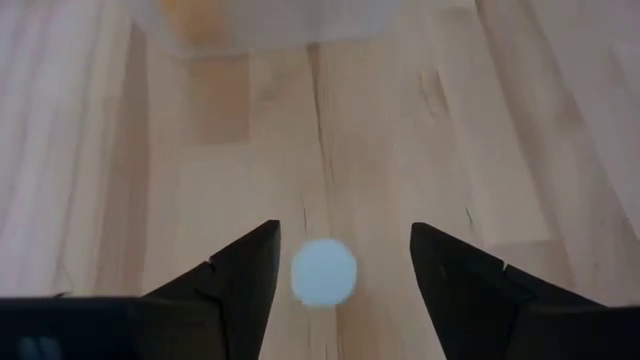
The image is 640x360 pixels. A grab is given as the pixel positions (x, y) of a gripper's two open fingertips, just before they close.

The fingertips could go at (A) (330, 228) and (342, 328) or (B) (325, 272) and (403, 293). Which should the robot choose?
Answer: A

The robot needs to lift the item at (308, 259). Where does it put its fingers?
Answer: [[275, 270], [370, 284]]

